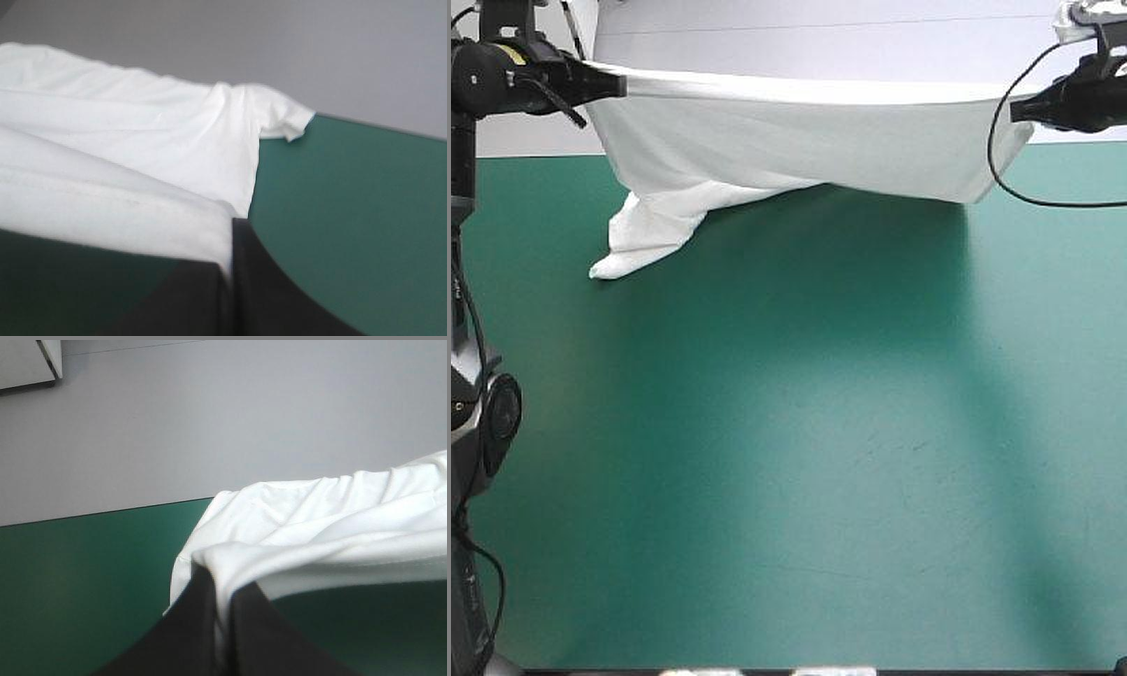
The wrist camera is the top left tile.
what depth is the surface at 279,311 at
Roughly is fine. About 7 centimetres
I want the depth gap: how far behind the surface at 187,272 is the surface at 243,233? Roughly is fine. About 2 centimetres
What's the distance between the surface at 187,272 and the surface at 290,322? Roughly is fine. About 3 centimetres
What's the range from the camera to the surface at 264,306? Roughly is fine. About 7 centimetres
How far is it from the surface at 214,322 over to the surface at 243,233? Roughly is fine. About 4 centimetres
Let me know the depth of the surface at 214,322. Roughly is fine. About 6 centimetres
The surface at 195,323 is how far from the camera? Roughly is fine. About 6 centimetres
